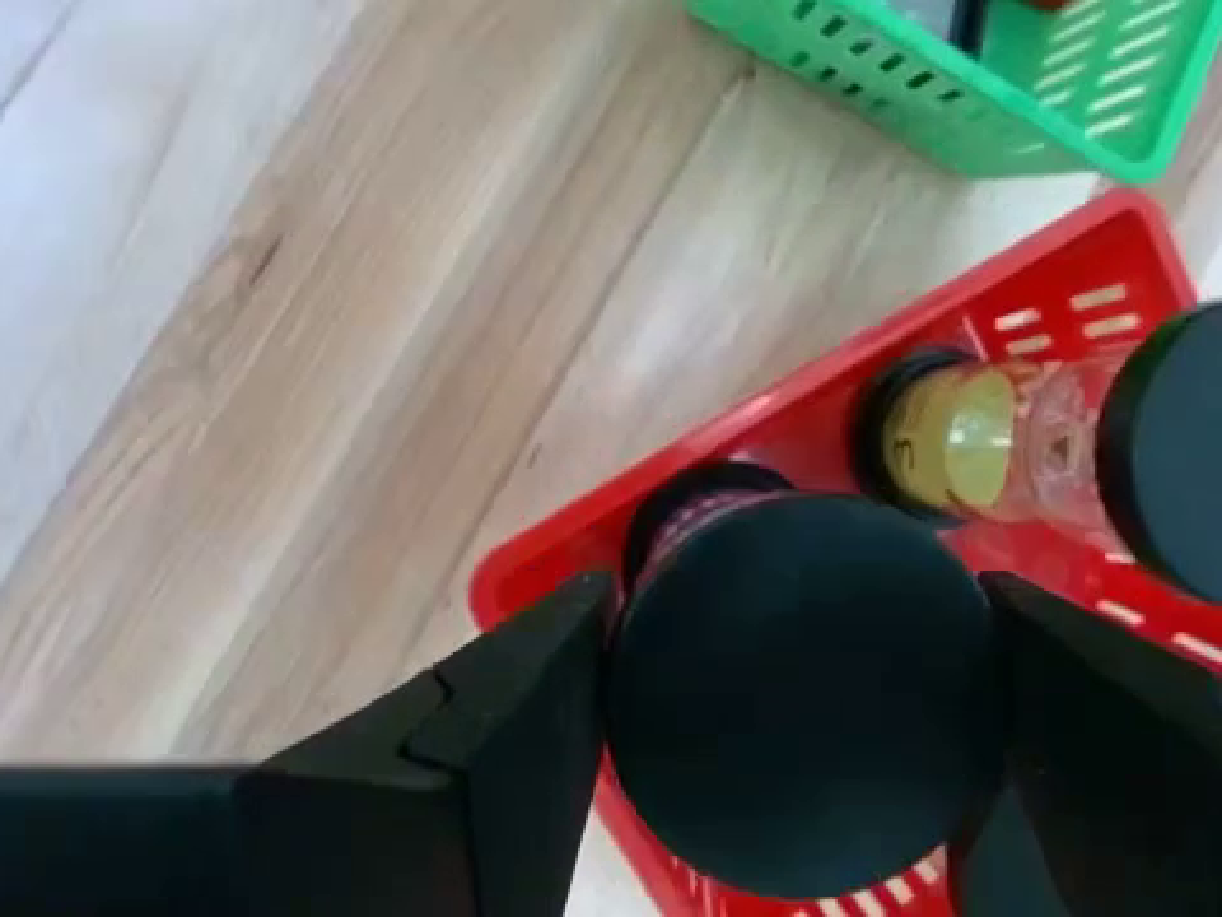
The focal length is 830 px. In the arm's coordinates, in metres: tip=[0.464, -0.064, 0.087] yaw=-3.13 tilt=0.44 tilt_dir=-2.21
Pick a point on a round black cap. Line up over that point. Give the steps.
Round black cap: at (795, 661)
Spot straight below the gripper: (798, 604)
Gap right in the image ~ -0.007 m
Gap up in the image ~ -0.003 m
Image right, in the arm's axes = (cos(yaw), sin(yaw)) = (cos(-3.13), sin(-3.13)) = (-1.000, -0.012)
Image up, in the arm's axes = (-sin(yaw), cos(yaw)) = (0.012, -1.000)
Move = gap right * image right + gap up * image up = -0.007 * (-1.000, -0.012) + (-0.003) * (0.012, -1.000) = (0.007, 0.003) m
Goal = tip + move = (0.464, -0.064) + (0.007, 0.003) = (0.471, -0.061) m
Length of the move = sqrt(0.007**2 + 0.003**2) = 0.008 m
Lined up before moving (within 0.02 m)? 0.008 < 0.02, so yes
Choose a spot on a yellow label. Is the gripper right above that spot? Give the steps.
Yellow label: at (973, 434)
Spot straight below the gripper: (798, 604)
Gap right in the image ~ 0.053 m
Gap up in the image ~ 0.023 m
Image right, in the arm's axes = (cos(yaw), sin(yaw)) = (cos(-3.13), sin(-3.13)) = (-1.000, -0.012)
Image up, in the arm's axes = (-sin(yaw), cos(yaw)) = (0.012, -1.000)
Move = gap right * image right + gap up * image up = 0.053 * (-1.000, -0.012) + 0.023 * (0.012, -1.000) = (-0.053, -0.024) m
Goal = tip + move = (0.464, -0.064) + (-0.053, -0.024) = (0.411, -0.088) m
Length of the move = sqrt((-0.053)**2 + (-0.024)**2) = 0.058 m
Lined up (within 0.02 m)? 0.058 >= 0.02, so no
